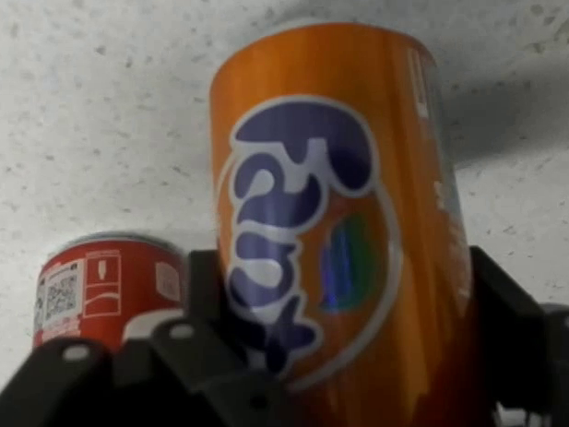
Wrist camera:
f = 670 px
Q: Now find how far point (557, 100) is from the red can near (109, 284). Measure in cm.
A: Around 15.1 centimeters
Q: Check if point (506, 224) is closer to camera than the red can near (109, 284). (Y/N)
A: N
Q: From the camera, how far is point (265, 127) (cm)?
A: Around 14.5 centimeters
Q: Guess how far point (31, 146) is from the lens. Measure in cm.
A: Around 19.2 centimeters
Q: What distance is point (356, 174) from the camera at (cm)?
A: Around 13.9 centimeters
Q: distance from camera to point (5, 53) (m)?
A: Around 0.165 meters
